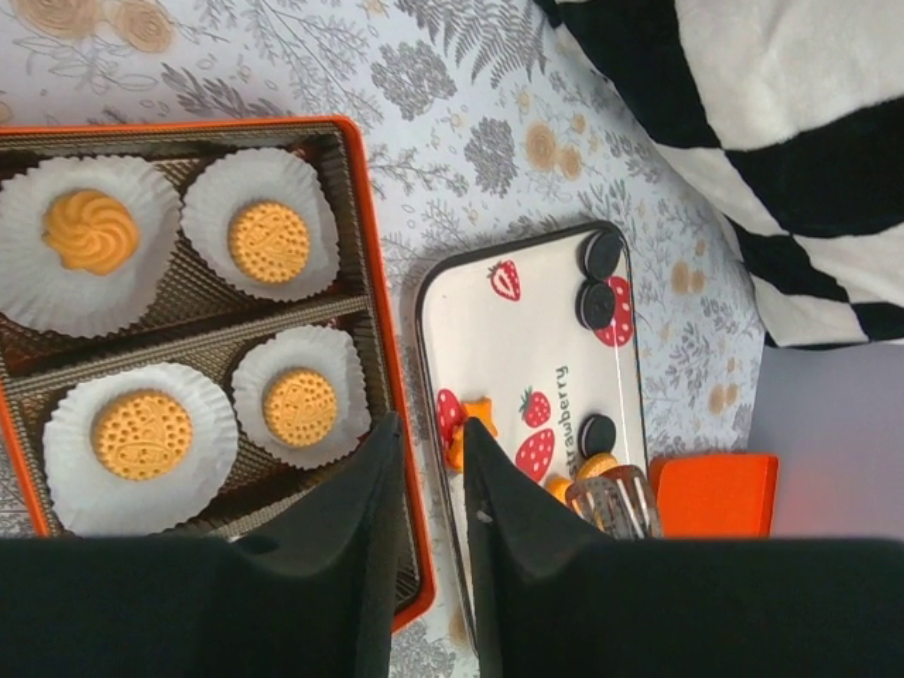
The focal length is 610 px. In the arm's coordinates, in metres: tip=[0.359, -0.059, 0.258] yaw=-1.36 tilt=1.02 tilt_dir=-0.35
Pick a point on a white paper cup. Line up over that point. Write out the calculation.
White paper cup: pixel (51, 297)
Spot straight below the gripper: (172, 362)
Offset right in the picture ~ -0.047 m
Offset up in the picture ~ 0.033 m
Picture right, in the arm's axes = (cos(yaw), sin(yaw)) = (cos(-1.36), sin(-1.36)) = (0.209, -0.978)
Picture up, in the arm's axes = (-sin(yaw), cos(yaw)) = (0.978, 0.209)
Move = offset right * picture right + offset up * picture up = -0.047 * (0.209, -0.978) + 0.033 * (0.978, 0.209) = (0.022, 0.053) m
Target = tip + move = (0.359, -0.059) + (0.022, 0.053) = (0.381, -0.006) m
Distance to move = sqrt(0.022**2 + 0.053**2) = 0.057 m
Already lined up (within 0.02 m)? 0.057 >= 0.02, so no
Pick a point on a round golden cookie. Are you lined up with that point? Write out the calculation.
Round golden cookie: pixel (143, 423)
Spot straight below the gripper: (172, 362)
Offset right in the picture ~ -0.008 m
Offset up in the picture ~ -0.034 m
Picture right, in the arm's axes = (cos(yaw), sin(yaw)) = (cos(-1.36), sin(-1.36)) = (0.209, -0.978)
Picture up, in the arm's axes = (-sin(yaw), cos(yaw)) = (0.978, 0.209)
Move = offset right * picture right + offset up * picture up = -0.008 * (0.209, -0.978) + (-0.034) * (0.978, 0.209) = (-0.035, 0.001) m
Target = tip + move = (0.359, -0.059) + (-0.035, 0.001) = (0.324, -0.058) m
Distance to move = sqrt((-0.035)**2 + 0.001**2) = 0.035 m
Lined up (within 0.02 m)? 0.035 >= 0.02, so no
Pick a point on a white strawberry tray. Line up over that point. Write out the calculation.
White strawberry tray: pixel (513, 353)
Spot straight below the gripper: (172, 362)
Offset right in the picture ~ 0.288 m
Offset up in the picture ~ -0.012 m
Picture right, in the arm's axes = (cos(yaw), sin(yaw)) = (cos(-1.36), sin(-1.36)) = (0.209, -0.978)
Picture up, in the arm's axes = (-sin(yaw), cos(yaw)) = (0.978, 0.209)
Move = offset right * picture right + offset up * picture up = 0.288 * (0.209, -0.978) + (-0.012) * (0.978, 0.209) = (0.048, -0.284) m
Target = tip + move = (0.359, -0.059) + (0.048, -0.284) = (0.407, -0.343) m
Distance to move = sqrt(0.048**2 + (-0.284)**2) = 0.288 m
Already lined up (within 0.02 m)? 0.288 >= 0.02, so no
